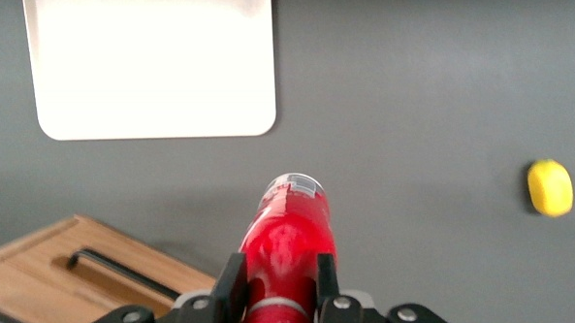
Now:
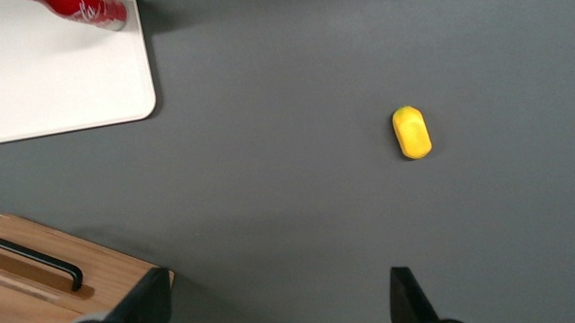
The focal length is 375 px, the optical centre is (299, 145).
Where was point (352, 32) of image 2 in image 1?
[500, 74]
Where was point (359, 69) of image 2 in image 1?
[500, 113]
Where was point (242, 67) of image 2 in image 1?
[376, 94]
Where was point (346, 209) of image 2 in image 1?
[460, 256]
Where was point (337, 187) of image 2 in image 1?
[455, 233]
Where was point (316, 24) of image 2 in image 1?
[464, 60]
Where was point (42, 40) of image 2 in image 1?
[156, 33]
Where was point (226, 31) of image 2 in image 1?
[365, 53]
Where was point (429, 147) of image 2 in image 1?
[569, 206]
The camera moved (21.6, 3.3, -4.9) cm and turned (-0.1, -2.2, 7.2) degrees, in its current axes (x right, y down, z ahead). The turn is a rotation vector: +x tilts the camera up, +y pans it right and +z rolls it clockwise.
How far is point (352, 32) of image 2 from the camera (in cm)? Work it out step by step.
Match in image 1: (500, 74)
Lens distortion: small
Corrected for the turn = (500, 74) rotated by (0.1, 2.2, -7.2) degrees = (508, 46)
Shift in x = 508 - 352 = 156 px
Pixels from centre = 508 - 299 = 209 px
Depth = (focal length * move right - pixels from centre * move ahead) / shift = (375 * 21.6 - 209 * (-4.9)) / 156 = (8100 - (-1024.1)) / 156 = 9124.1 / 156 = 58.5 cm
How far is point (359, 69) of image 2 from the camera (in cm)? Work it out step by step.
Match in image 1: (500, 113)
Lens distortion: small
Corrected for the turn = (500, 113) rotated by (0.1, 2.2, -7.2) degrees = (513, 85)
Shift in x = 513 - 359 = 154 px
Pixels from centre = 513 - 299 = 214 px
Depth = (focal length * move right - pixels from centre * move ahead) / shift = (375 * 21.6 - 214 * (-4.9)) / 154 = (8100 - (-1048.6)) / 154 = 9148.6 / 154 = 59.4 cm
